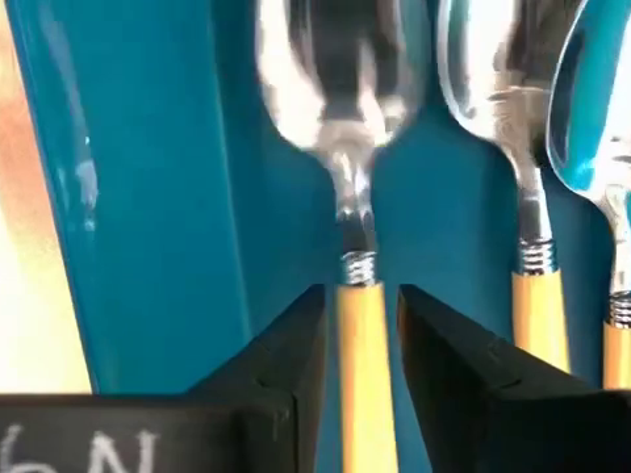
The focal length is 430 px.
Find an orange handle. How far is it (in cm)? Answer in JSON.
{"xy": [540, 339], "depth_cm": 11.5}
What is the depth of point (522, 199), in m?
0.114
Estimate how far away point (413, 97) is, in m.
0.106
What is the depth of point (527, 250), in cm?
11.4
